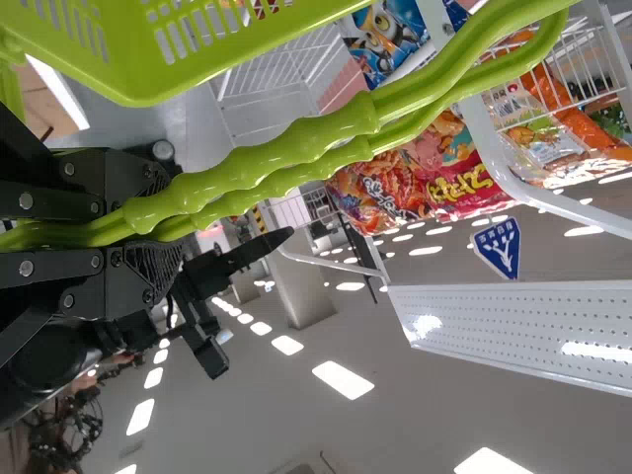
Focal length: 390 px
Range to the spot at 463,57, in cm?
12.3 centimeters.
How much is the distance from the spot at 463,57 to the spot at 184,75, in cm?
22.7 centimeters.
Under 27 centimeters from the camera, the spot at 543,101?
Nope.
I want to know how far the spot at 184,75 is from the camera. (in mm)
287 millimeters.
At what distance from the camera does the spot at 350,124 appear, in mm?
128 millimeters.
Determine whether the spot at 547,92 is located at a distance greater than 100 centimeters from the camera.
Nope.
